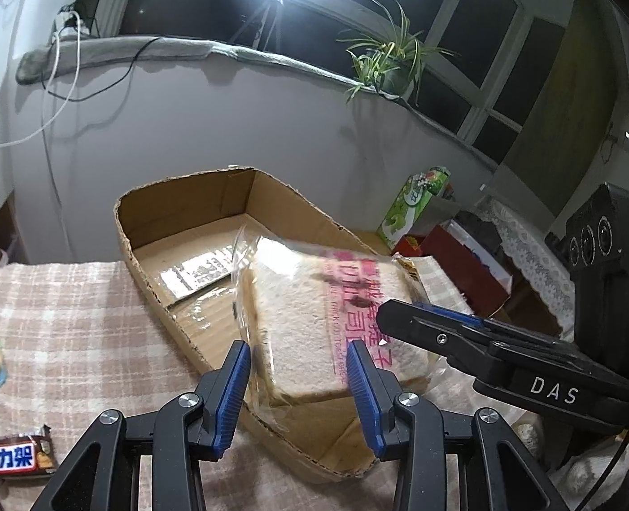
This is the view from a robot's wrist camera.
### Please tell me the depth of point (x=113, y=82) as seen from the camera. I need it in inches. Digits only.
13.3

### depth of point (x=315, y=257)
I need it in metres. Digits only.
0.150

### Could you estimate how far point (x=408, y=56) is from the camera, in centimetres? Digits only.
50.2

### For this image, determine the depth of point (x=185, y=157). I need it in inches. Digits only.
20.4

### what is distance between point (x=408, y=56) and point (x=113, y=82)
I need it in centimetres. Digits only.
63.5

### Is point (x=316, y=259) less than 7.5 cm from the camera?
No.

